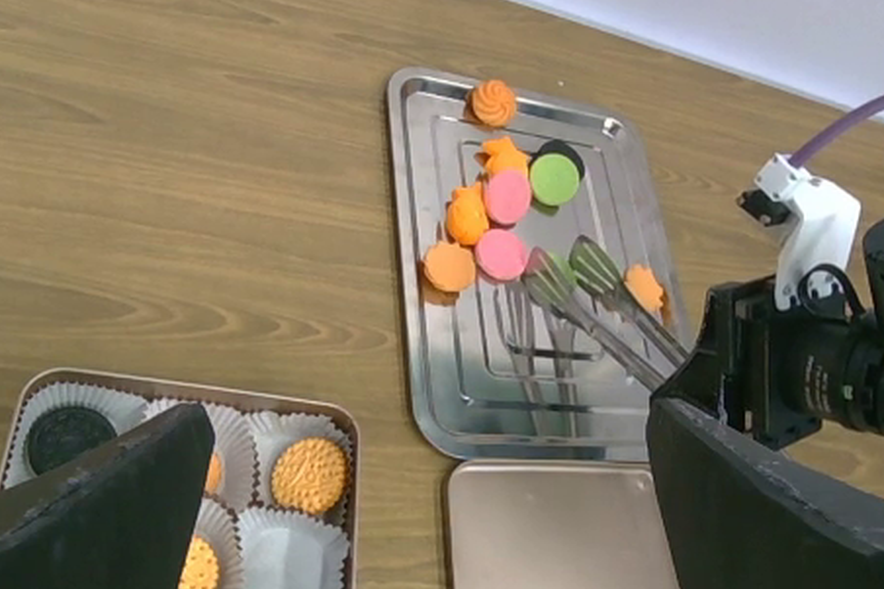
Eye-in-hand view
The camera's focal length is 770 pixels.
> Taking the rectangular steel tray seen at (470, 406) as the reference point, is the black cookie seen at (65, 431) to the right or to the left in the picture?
left
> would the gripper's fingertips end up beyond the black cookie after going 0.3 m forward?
Yes.
